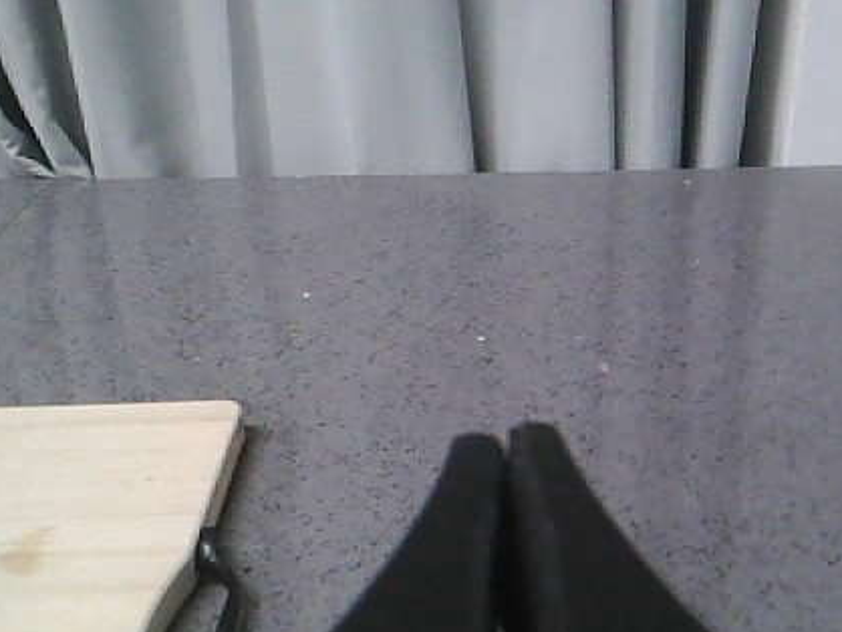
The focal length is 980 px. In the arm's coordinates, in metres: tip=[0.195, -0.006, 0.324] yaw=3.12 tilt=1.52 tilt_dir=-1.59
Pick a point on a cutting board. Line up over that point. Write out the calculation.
Cutting board: pixel (23, 548)
Where the gripper would land: below the image
Gap right in the image ≈ -0.194 m
Gap up in the image ≈ 0.208 m
Image right, in the arm's axes = (cos(yaw), sin(yaw)) = (cos(3.12), sin(3.12)) = (-1.000, 0.022)
Image up, in the arm's axes = (-sin(yaw), cos(yaw)) = (-0.022, -1.000)
Move = gap right × image right + gap up × image up = -0.194 × (-1.000, 0.022) + 0.208 × (-0.022, -1.000) = (0.189, -0.212) m
Target = tip + move = (0.195, -0.006) + (0.189, -0.212) = (0.384, -0.218) m
Length of the move = √(0.189² + (-0.212)²) = 0.284 m
Lined up already (within 0.02 m)? 0.284 ≥ 0.02, so no
